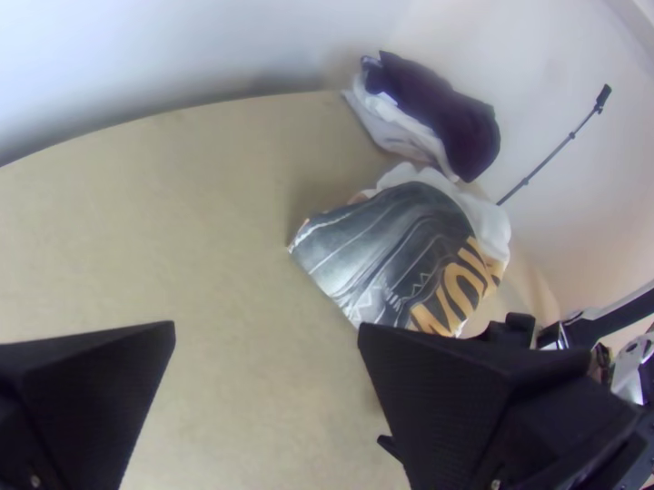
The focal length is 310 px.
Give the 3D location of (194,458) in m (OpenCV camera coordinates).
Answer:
(-0.085, 0.152, 0.168)

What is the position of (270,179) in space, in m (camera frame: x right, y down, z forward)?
(-0.064, -0.076, 0.353)

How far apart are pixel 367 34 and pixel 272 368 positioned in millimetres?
955

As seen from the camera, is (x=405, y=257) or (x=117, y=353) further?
(x=405, y=257)

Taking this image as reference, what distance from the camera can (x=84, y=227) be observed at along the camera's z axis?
0.690 ft

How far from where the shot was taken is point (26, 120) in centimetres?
28.7

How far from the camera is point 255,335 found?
24.5cm

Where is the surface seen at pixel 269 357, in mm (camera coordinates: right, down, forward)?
(-45, 92, 240)

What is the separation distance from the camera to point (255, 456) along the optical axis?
0.625 feet

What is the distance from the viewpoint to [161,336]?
0.286 ft

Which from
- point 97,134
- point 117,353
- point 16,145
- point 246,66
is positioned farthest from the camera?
point 246,66

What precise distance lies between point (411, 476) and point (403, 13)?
1.159 m

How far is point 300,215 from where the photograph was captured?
1.128 ft

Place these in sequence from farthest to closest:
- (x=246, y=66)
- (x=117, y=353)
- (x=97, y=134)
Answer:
(x=246, y=66) > (x=97, y=134) > (x=117, y=353)

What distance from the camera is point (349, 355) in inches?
11.04

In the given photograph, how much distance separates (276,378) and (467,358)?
20.5 centimetres

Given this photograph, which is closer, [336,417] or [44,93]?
[336,417]

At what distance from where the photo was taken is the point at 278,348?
0.249 m

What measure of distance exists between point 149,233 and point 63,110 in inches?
13.83

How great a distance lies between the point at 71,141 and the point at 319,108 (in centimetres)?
39.6

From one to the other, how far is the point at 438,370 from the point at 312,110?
0.501 m

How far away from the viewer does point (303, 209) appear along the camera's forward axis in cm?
35.2
